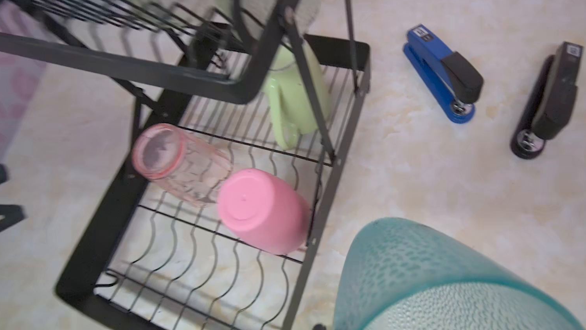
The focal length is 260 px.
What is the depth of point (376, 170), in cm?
36.8
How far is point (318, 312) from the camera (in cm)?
32.7
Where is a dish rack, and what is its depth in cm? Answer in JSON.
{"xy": [160, 274], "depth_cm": 37.6}
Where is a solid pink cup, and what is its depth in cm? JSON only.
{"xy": [264, 212], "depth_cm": 23.8}
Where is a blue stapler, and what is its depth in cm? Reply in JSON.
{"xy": [449, 75], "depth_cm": 33.8}
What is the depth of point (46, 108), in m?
0.52
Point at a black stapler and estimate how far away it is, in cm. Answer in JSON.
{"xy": [549, 109], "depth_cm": 28.9}
